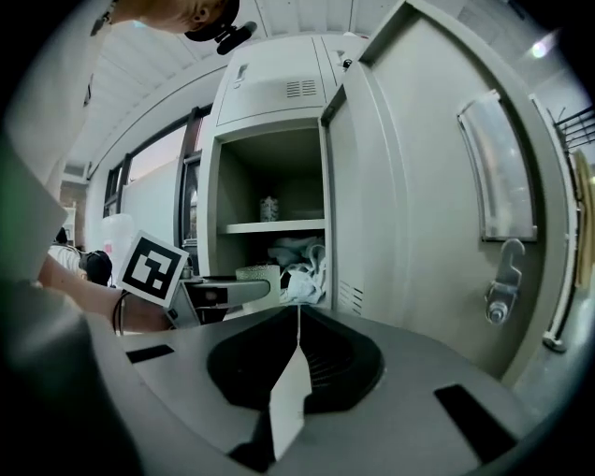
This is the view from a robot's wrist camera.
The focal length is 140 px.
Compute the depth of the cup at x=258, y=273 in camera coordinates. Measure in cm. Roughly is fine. 21 centimeters.
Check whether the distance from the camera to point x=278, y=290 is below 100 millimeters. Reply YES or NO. NO.
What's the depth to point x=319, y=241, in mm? 388 millimeters.
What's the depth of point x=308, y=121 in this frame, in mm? 254 millimeters.
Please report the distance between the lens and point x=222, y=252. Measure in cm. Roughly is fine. 32 centimeters.
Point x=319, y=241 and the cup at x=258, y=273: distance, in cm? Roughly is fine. 22 centimeters.
